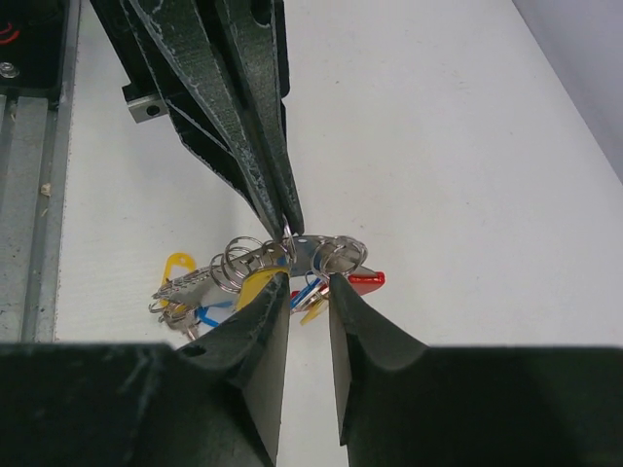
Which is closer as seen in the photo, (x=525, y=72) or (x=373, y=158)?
(x=373, y=158)

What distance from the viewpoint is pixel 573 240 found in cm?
46.3

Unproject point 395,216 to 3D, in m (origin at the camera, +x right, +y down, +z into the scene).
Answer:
(0.085, -0.020, 0.392)

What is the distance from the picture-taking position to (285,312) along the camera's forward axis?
125mm

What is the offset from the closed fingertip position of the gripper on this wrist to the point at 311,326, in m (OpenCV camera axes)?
(0.001, 0.057, 0.162)

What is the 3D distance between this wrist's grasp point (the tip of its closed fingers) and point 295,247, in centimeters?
1.9

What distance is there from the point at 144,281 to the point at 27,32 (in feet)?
0.857

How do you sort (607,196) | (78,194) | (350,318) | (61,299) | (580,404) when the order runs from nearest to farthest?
(580,404) < (350,318) < (61,299) < (78,194) < (607,196)

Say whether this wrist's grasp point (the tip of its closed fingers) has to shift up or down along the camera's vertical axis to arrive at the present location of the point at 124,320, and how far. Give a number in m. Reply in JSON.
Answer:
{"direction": "down", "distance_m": 0.043}

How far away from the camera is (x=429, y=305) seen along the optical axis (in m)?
0.356

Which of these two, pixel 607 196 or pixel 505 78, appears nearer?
pixel 607 196

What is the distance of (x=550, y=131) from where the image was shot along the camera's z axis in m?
0.557

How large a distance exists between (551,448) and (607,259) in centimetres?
56.2

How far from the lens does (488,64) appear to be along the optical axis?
1.926 ft

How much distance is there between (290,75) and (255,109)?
0.332 meters

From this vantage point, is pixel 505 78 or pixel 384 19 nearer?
pixel 384 19

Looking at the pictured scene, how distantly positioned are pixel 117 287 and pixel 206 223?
85 millimetres

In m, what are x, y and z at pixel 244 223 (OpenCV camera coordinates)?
(-0.060, -0.011, 0.334)

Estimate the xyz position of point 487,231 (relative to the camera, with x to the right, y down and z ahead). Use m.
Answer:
(0.196, -0.006, 0.424)

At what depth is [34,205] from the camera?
11.28 inches

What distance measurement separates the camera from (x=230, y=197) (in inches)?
13.39

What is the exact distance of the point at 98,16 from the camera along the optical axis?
0.137 meters

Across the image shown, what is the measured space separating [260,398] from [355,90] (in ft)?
1.462

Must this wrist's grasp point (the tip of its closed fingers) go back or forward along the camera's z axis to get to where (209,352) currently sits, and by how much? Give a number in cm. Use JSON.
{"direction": "back", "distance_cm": 7.7}

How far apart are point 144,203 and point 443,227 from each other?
29.5cm

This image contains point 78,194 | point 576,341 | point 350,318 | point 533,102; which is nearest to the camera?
point 350,318

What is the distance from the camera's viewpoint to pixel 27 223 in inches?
11.01
